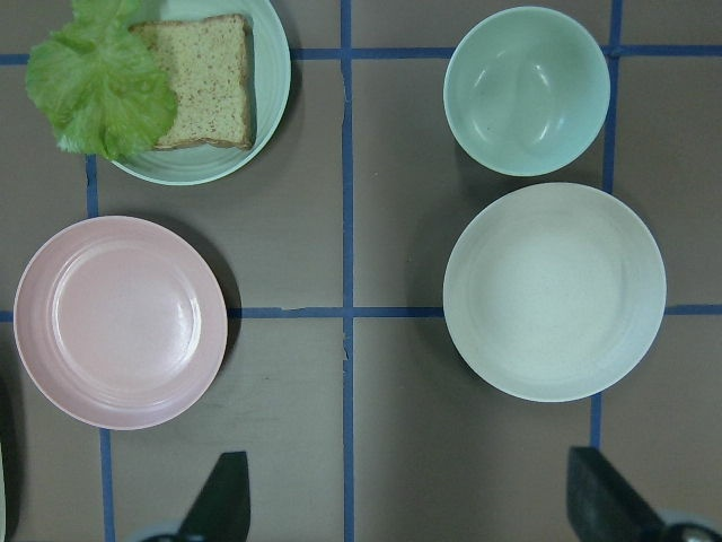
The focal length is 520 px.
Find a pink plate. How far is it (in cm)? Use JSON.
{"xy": [121, 324], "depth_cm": 50.4}
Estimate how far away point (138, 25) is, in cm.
46.5
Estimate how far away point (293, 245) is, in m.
0.500
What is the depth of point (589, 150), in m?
0.496
